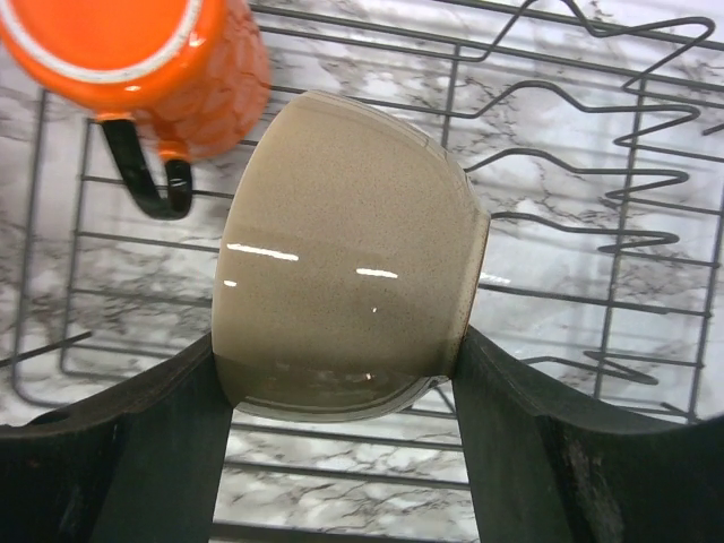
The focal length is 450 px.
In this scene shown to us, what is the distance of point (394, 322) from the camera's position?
0.11 metres

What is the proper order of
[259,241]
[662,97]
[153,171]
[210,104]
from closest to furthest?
1. [259,241]
2. [210,104]
3. [153,171]
4. [662,97]

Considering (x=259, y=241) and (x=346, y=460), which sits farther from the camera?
(x=346, y=460)

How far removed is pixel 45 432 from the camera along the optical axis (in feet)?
0.20

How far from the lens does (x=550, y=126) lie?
0.27 m

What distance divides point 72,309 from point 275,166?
217 mm

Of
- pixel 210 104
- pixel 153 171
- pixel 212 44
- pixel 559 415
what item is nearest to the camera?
pixel 559 415

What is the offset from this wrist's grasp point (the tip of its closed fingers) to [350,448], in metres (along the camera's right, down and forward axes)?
(-0.003, 0.087, 0.122)

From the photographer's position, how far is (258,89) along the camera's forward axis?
0.704 ft

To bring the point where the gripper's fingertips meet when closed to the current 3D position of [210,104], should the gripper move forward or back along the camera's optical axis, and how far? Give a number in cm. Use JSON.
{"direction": "forward", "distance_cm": 3.5}

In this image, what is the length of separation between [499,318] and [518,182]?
3.30 inches

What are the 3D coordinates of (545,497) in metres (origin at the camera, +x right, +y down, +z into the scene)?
(0.031, 0.038, 0.075)

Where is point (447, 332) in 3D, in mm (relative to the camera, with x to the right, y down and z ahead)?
(22, 15, 119)

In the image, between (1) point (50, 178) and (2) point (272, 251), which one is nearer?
(2) point (272, 251)

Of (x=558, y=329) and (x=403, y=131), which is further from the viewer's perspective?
(x=558, y=329)

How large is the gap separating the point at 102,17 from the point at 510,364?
0.17 metres

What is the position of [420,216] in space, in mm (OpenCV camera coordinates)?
(14, -15, 113)

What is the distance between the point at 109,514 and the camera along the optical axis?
7.1 cm

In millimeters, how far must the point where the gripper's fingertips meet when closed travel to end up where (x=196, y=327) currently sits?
148

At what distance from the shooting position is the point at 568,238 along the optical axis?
274 millimetres

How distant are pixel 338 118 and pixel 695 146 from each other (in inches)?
10.71

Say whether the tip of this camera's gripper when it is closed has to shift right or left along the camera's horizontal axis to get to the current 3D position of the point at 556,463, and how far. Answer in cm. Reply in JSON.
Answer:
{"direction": "right", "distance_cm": 3.7}

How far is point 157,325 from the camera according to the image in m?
0.26

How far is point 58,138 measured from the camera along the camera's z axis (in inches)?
9.97

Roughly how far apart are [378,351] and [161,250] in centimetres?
19.4

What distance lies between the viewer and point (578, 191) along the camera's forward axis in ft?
0.90

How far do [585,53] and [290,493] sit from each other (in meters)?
0.33
